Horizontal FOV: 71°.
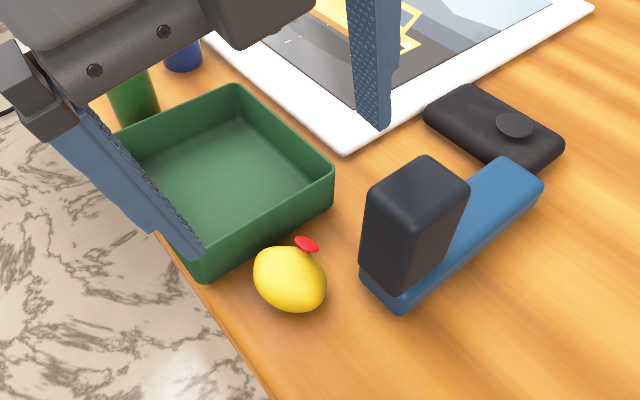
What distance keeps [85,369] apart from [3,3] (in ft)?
3.779

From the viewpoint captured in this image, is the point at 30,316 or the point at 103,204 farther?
the point at 103,204

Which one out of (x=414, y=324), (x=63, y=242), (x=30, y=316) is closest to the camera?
(x=414, y=324)

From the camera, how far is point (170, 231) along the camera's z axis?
0.731ft

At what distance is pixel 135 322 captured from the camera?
1133 mm

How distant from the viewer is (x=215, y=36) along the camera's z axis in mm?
566

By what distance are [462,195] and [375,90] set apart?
0.079 m

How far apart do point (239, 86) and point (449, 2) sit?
0.358 m

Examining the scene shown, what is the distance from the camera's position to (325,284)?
33.6cm

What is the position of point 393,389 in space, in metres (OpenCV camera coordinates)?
(0.050, 0.129, 0.303)

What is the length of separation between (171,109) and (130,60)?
29.1 cm

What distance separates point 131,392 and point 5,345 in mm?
354

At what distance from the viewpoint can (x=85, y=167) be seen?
6.63 inches

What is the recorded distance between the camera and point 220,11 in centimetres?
12.4

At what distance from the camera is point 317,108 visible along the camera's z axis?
1.562 feet

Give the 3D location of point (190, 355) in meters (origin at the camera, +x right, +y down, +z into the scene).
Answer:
(-0.314, 0.377, 1.081)

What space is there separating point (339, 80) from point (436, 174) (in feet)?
0.882

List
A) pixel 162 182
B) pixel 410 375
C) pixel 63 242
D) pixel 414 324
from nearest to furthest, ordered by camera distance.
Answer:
pixel 410 375 < pixel 414 324 < pixel 162 182 < pixel 63 242

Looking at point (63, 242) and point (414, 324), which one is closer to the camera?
point (414, 324)

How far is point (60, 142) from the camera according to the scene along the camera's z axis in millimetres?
155

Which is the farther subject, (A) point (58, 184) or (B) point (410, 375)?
(A) point (58, 184)

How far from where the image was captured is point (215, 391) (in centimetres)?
102.8

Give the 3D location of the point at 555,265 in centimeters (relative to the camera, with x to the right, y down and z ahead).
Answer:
(19.5, 5.4, 36.8)
